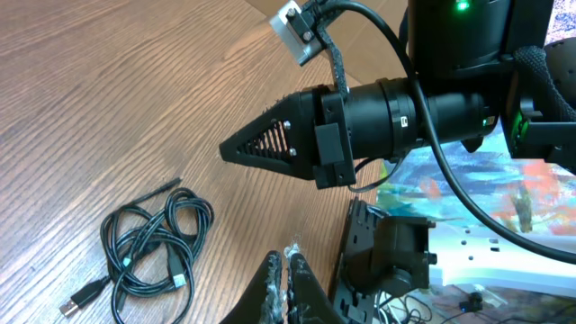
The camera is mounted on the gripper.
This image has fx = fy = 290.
<question>Say the depth of the surface at (148, 94). (Unit: mm) Leave out the unit.</question>
<answer>483</answer>
<question>How far away does the surface at (308, 305) sit from the point where this was shot? (Unit: mm) Leave out the unit.</question>
<answer>61</answer>
<question>is the camera less than 500 mm away from the surface at (108, 159)</question>
<answer>Yes</answer>
<question>What's the distance from my viewpoint to the surface at (175, 310)? (Unit: mm) Leave out the unit.</question>
<answer>346</answer>
